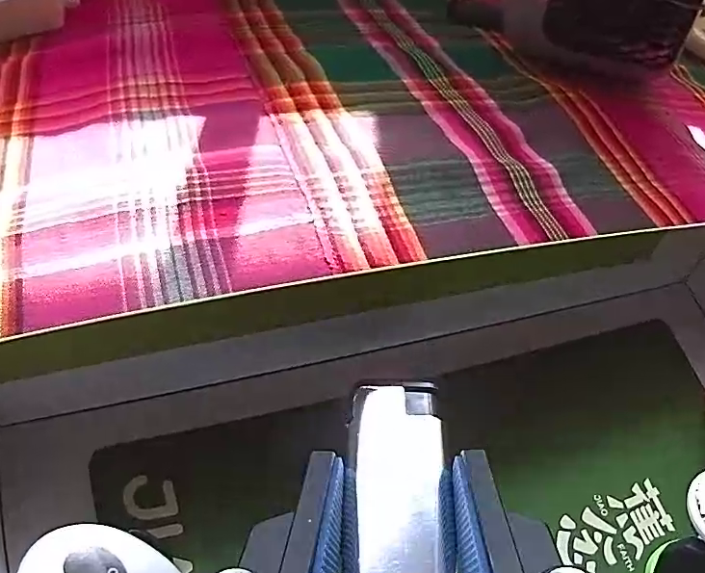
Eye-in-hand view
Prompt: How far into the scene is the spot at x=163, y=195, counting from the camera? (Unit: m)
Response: 0.195 metres.

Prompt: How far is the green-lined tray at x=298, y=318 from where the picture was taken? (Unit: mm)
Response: 140 millimetres.

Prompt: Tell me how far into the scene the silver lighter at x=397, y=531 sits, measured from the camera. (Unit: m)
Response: 0.110 metres.

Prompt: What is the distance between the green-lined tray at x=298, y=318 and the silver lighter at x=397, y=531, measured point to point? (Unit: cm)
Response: 5.5 centimetres.

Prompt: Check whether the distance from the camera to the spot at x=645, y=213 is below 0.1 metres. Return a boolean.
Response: False

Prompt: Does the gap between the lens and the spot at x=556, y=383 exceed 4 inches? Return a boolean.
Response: True

